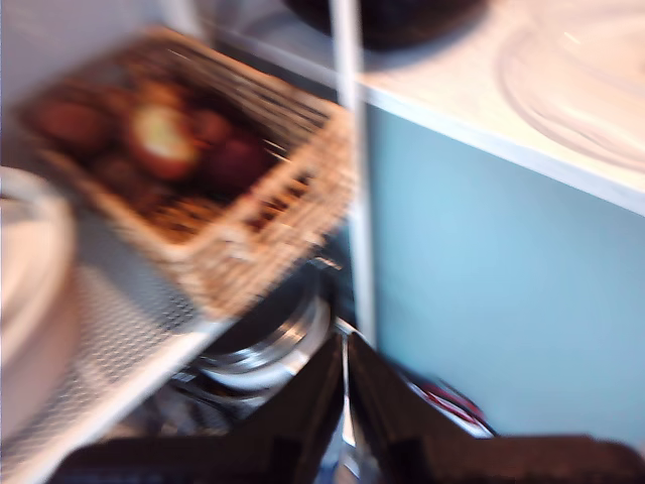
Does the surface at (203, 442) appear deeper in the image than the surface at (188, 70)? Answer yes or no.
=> no
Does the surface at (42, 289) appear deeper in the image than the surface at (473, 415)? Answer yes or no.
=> no
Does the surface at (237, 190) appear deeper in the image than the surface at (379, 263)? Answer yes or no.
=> no
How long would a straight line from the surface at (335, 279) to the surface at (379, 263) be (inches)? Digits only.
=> 3.0
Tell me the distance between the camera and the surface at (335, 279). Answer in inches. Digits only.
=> 28.5
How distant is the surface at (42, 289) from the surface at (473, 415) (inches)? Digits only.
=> 27.0
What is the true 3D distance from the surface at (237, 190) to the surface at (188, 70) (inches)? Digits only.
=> 8.2
